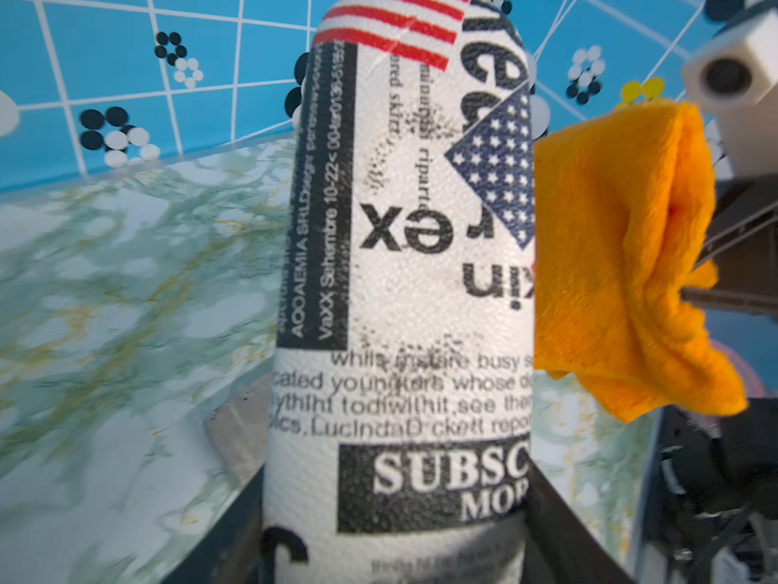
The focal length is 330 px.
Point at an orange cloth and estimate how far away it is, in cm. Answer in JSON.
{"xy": [626, 199], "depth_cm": 13.7}
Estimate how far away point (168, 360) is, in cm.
32.0
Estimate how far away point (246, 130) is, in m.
0.589
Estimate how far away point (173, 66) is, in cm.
45.3
